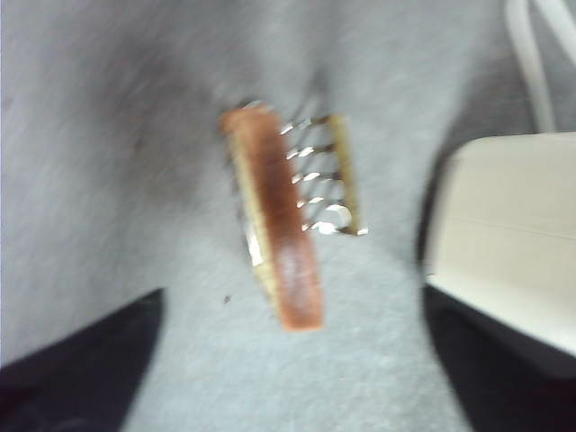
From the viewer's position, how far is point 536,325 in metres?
0.266

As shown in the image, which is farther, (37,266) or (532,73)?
(532,73)

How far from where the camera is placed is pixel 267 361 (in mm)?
319

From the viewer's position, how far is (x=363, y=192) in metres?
0.341

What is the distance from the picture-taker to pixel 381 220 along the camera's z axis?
35.1 centimetres

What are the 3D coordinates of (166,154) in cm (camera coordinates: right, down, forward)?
(-8.6, -4.2, 27.7)

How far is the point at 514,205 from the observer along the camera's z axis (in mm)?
281

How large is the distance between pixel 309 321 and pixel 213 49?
0.205m

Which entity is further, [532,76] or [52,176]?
[532,76]

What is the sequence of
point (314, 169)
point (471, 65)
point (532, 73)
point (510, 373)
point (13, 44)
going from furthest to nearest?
point (532, 73), point (471, 65), point (314, 169), point (13, 44), point (510, 373)

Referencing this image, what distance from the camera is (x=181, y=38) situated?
0.275m

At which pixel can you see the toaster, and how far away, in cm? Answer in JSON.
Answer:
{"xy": [512, 225], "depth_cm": 27.9}

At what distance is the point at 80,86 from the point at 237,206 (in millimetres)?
124

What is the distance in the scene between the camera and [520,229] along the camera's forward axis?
272mm

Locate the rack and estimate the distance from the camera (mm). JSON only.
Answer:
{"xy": [329, 175], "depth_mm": 327}

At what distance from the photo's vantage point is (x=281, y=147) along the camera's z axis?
0.157m

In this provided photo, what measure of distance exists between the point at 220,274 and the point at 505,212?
206 millimetres

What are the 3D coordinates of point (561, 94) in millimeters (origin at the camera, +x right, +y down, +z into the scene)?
(277, -127, 427)

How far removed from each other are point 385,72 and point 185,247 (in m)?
0.215
